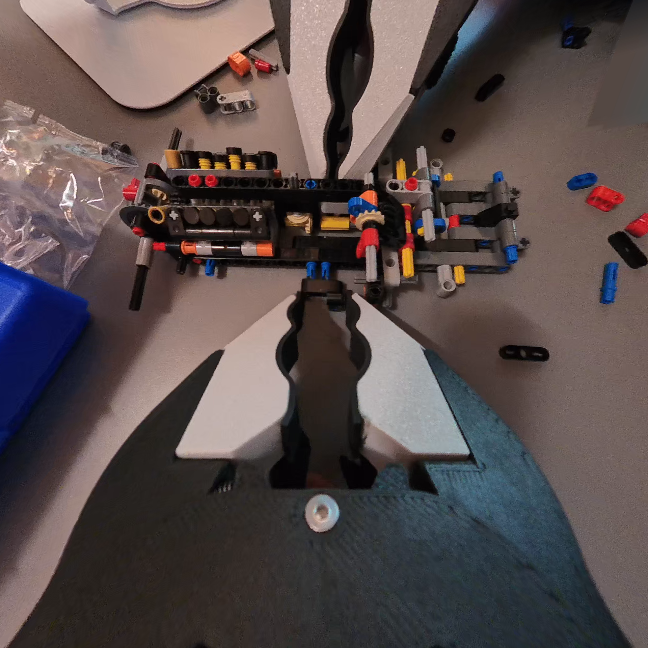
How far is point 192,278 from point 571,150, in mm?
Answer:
250 millimeters
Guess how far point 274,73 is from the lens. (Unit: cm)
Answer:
19.1 centimeters
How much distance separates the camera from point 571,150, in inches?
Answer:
6.9 inches
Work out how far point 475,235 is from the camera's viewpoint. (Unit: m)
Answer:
0.151 meters
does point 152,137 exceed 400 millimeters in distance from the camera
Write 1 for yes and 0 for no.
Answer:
0
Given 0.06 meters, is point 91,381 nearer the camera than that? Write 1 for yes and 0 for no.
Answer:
0
